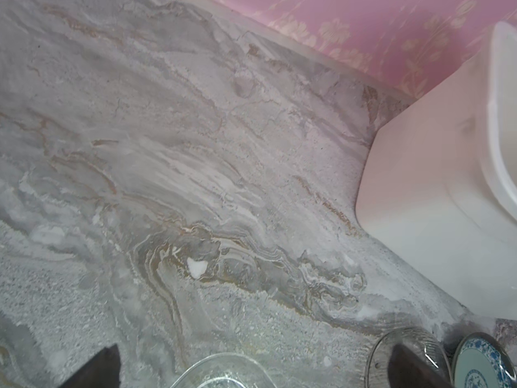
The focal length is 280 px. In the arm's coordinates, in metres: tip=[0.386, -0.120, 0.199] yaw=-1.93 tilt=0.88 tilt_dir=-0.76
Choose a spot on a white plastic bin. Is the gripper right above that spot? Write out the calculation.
White plastic bin: pixel (505, 197)
Going straight down, the gripper lands at: (168, 323)
Error right in the picture ≈ 0.218 m
Error up in the picture ≈ 0.087 m
Picture right, in the arm's axes = (cos(yaw), sin(yaw)) = (cos(-1.93), sin(-1.93)) = (-0.352, -0.936)
Picture up, in the arm's axes = (-sin(yaw), cos(yaw)) = (0.936, -0.352)
Move = error right × picture right + error up × picture up = 0.218 × (-0.352, -0.936) + 0.087 × (0.936, -0.352) = (0.005, -0.235) m
New position = tip + move = (0.386, -0.120) + (0.005, -0.235) = (0.391, -0.355) m
Distance to move = √(0.005² + (-0.235)²) = 0.235 m
Lined up (within 0.02 m)? 0.235 ≥ 0.02, so no
